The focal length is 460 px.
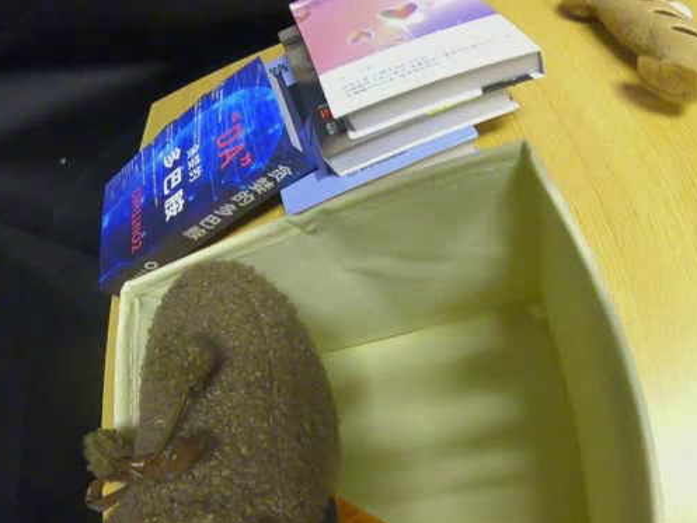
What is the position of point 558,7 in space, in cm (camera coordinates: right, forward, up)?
(24.1, 40.4, 33.9)

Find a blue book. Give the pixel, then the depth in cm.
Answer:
[195,171], 39.5 cm

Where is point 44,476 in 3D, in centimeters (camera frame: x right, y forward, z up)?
(-49.8, 55.1, -38.7)

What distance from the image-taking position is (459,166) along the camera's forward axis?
0.566 feet

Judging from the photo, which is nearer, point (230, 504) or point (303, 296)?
point (230, 504)

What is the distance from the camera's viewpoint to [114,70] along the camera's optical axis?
61.4 cm

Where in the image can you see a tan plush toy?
(655, 34)

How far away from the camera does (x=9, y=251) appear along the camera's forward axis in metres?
0.684

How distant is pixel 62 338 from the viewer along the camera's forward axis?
69.9cm

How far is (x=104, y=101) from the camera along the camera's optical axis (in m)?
0.660

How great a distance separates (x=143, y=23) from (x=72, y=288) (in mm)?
557

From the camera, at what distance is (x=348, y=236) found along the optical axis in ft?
0.677

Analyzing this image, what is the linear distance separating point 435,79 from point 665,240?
205mm

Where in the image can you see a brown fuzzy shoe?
[223,408]

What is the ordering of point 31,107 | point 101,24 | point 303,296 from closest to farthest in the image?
point 303,296 < point 101,24 < point 31,107

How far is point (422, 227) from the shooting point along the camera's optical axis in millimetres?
205

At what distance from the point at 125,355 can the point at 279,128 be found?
23.7 cm

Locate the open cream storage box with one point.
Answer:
(598, 359)

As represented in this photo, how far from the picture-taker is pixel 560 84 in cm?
36.8

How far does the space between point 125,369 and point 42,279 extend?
27.06 inches

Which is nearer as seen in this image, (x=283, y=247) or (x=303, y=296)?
(x=283, y=247)
